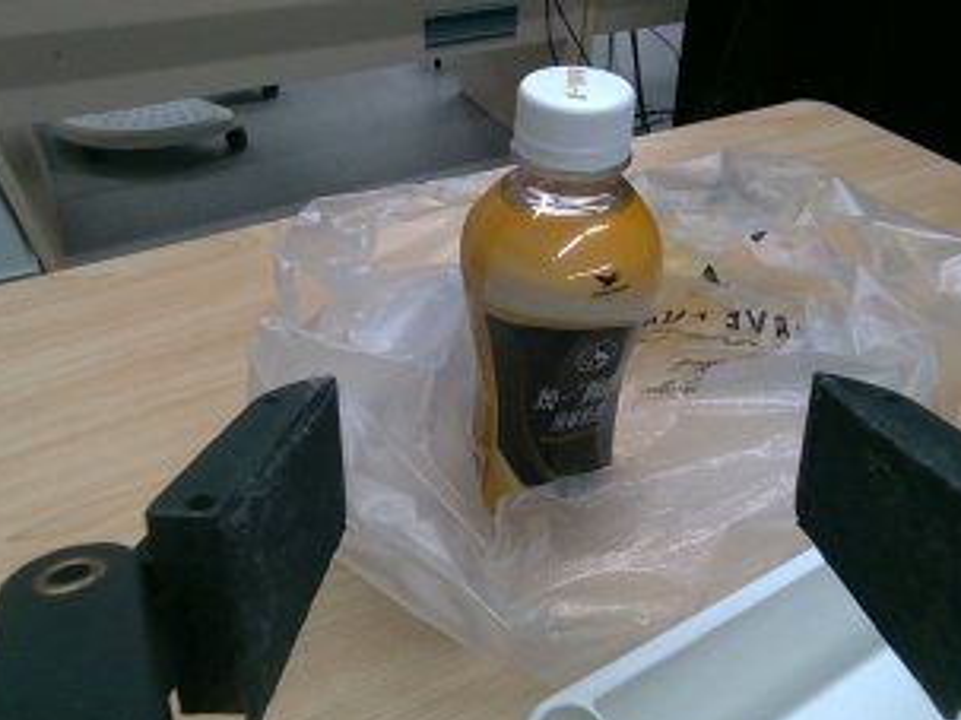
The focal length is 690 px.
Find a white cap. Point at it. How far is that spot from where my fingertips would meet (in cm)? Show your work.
Where the fingertips would meet: pixel (560, 426), depth ≈ 11.4 cm
White cap: pixel (572, 99), depth ≈ 16.4 cm
Forward = object depth - fingertip depth = 16.4 - 11.4 = 5.0 cm
Right of the fingertips ≈ 0.7 cm
Down from the fingertips ≈ -7.5 cm
Distance = √(forward² + right² + down²) = √(5.0² + 0.7² + (-7.5)²) = 9.0 cm
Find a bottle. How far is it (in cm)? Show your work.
Location: (559, 242)
Edge pixels: (466, 292), (659, 278)
Size in pixels = √((659 - 466)² + (292 - 278)²) = 194 px
Real size ≈ 5.4 cm
Depth = focal length × real size / size in pixels = 690 × 5.4 / 194 = 19.2 cm
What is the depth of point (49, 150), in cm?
174.6
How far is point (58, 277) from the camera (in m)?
0.38
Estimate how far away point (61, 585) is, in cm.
6.2
